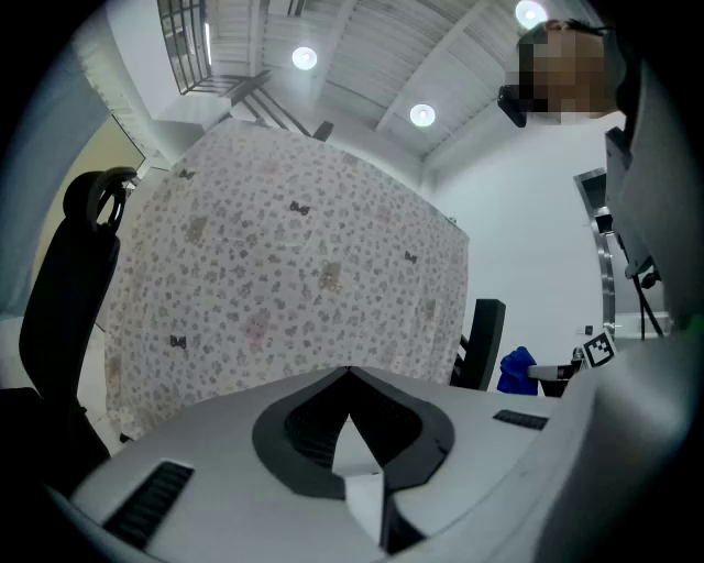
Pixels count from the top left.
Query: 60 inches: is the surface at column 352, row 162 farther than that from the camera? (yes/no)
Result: No
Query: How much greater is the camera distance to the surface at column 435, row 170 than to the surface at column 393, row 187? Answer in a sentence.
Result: The surface at column 435, row 170 is more remote from the camera than the surface at column 393, row 187 by 117.3 inches.
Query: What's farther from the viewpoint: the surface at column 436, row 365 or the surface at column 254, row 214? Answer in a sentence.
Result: From the camera's viewpoint, the farther of the surface at column 436, row 365 and the surface at column 254, row 214 is the surface at column 436, row 365.
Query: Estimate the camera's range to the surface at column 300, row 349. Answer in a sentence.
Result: As far as I can tell, the surface at column 300, row 349 is 23.9 inches from the camera.
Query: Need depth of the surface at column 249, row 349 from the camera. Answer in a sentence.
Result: The photo places the surface at column 249, row 349 at a depth of 21.4 inches.
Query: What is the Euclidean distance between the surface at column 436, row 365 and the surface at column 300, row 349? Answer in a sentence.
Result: As the crow flies, the surface at column 436, row 365 to the surface at column 300, row 349 is 31.8 inches.
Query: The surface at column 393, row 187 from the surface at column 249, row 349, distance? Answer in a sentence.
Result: The vector from the surface at column 393, row 187 to the surface at column 249, row 349 has a length of 40.8 inches.
